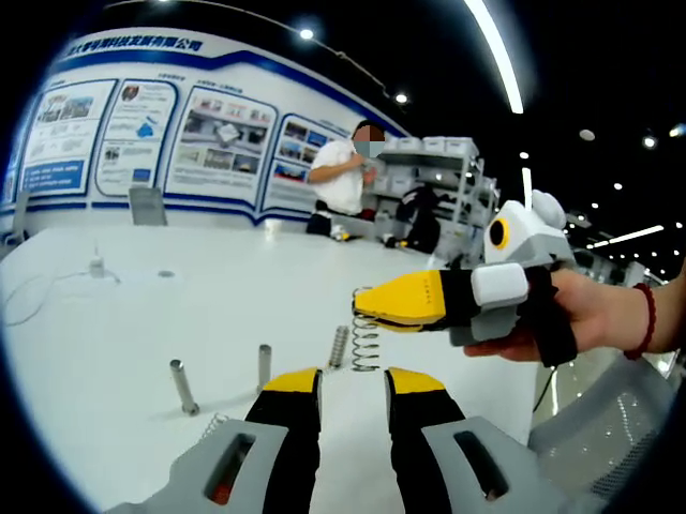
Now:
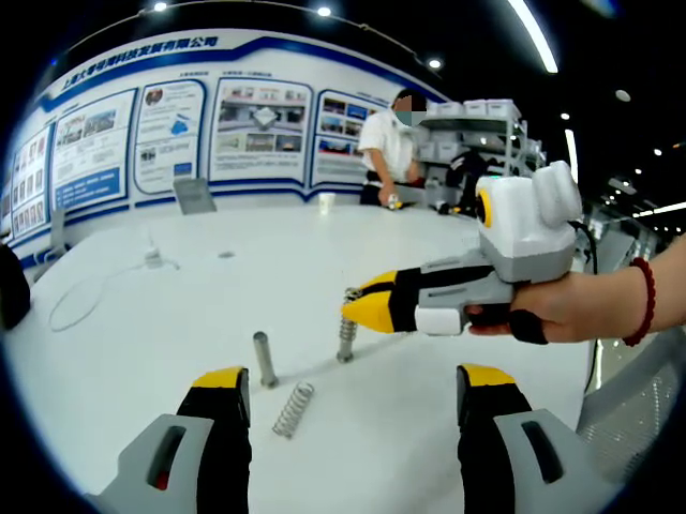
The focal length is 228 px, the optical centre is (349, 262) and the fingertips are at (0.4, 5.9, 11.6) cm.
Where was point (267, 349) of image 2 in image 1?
[183, 378]
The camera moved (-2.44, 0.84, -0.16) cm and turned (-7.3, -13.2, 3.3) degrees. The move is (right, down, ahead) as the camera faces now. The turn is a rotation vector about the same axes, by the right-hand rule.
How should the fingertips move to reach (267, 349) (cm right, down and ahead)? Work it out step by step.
Match in image 1: (183, 378)
Lens distortion: too large to triangulate
Depth: about 15.9 cm
Right of the camera: about -6.3 cm
Down from the camera: about 6.7 cm
From the fingertips = (right, down, depth) - fingertips = (-6.3, 6.7, 15.9) - (0.4, 5.9, 11.6) = (-6.7, 0.8, 4.3) cm
Is that point where the fingertips would close? no
